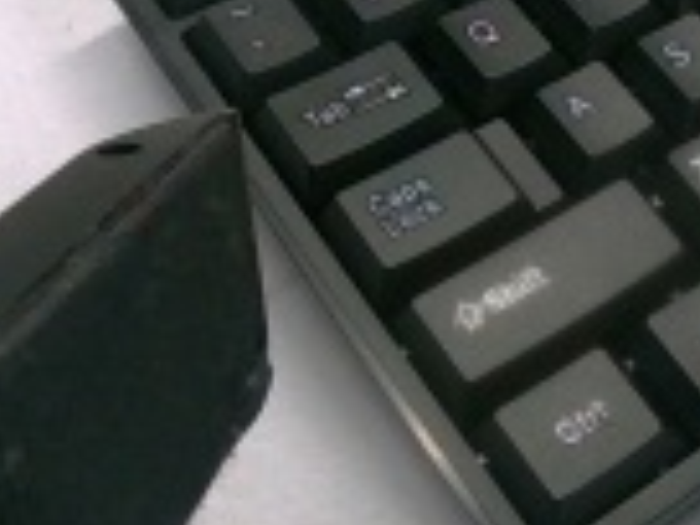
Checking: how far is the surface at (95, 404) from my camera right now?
8.0 cm
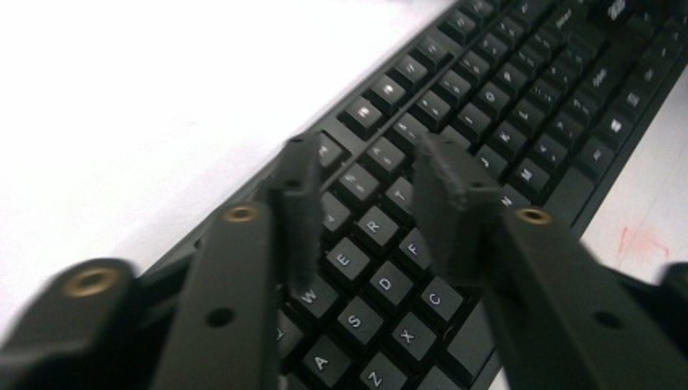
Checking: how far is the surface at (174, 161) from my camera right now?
17.2 cm
